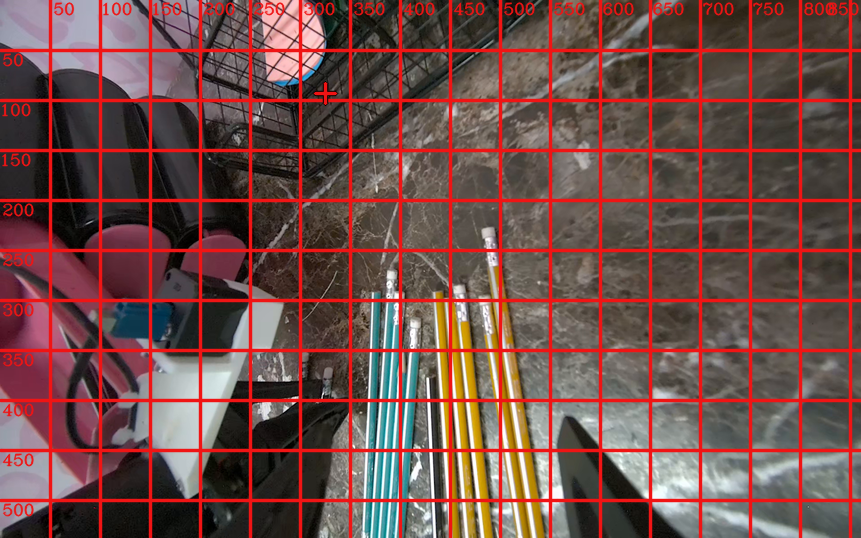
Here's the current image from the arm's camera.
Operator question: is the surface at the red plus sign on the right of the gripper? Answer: no
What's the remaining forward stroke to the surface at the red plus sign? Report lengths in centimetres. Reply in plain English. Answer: That'd be 20.8 centimeters.
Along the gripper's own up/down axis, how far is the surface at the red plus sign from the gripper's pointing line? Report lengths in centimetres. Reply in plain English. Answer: Looks like 9.8 centimeters up.
